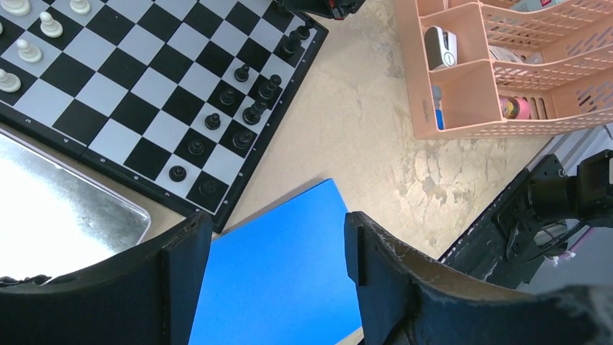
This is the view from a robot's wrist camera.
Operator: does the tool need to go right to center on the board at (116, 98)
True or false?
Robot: false
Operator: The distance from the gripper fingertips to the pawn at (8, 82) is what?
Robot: About 277 mm from the pawn at (8, 82).
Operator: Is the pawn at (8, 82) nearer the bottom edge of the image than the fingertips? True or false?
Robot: False.
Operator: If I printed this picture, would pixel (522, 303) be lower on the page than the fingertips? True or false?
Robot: True.
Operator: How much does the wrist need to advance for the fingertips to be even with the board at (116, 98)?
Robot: Estimated 169 mm.
